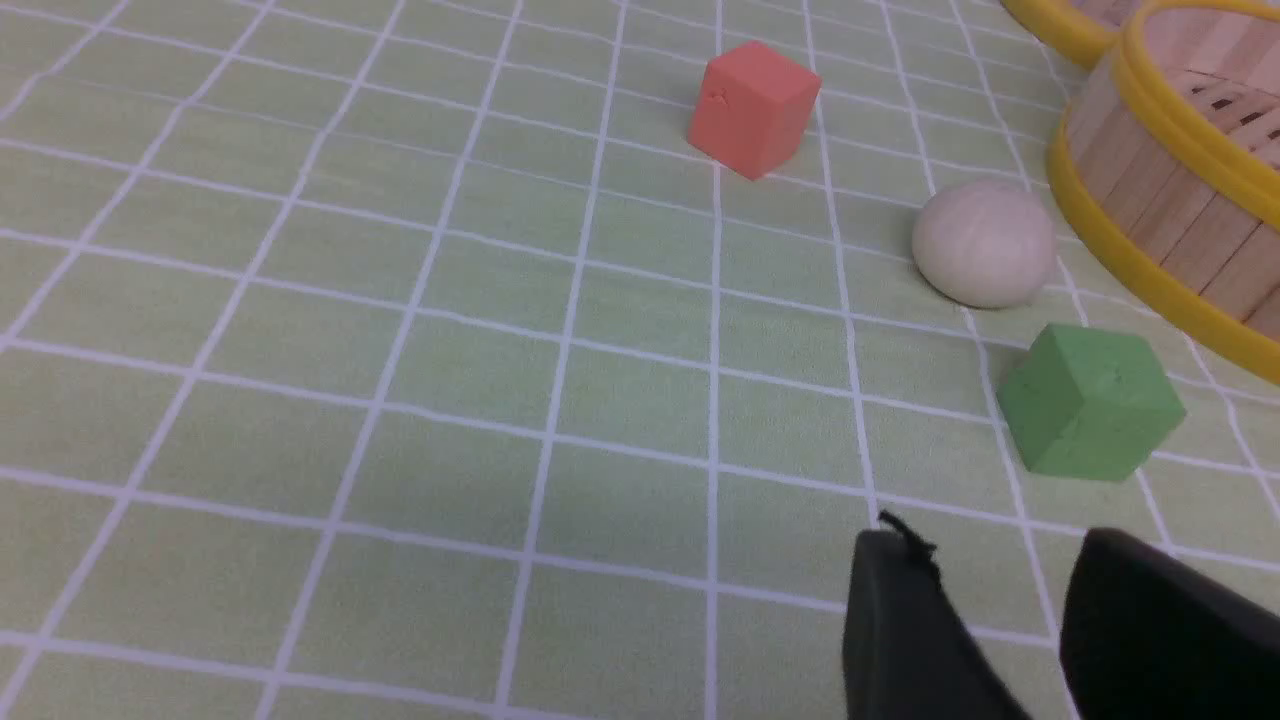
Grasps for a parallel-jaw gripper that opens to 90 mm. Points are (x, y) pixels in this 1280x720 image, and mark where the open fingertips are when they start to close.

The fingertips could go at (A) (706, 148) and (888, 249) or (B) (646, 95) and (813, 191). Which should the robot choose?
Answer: B

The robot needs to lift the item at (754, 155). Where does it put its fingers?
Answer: [[691, 97], [806, 163]]

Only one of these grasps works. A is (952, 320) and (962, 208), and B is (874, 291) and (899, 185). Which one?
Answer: A

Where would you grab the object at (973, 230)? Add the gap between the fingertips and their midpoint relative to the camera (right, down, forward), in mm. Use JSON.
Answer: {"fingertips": [[911, 200], [982, 328]], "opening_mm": 72, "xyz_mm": [112, -42, 338]}

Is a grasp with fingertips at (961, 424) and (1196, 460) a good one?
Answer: Yes

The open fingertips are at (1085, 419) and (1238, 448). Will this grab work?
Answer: No

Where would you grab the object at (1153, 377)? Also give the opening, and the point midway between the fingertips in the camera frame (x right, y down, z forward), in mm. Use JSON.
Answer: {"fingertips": [[1019, 341], [1126, 511]], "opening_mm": 70, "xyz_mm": [137, 16, 293]}

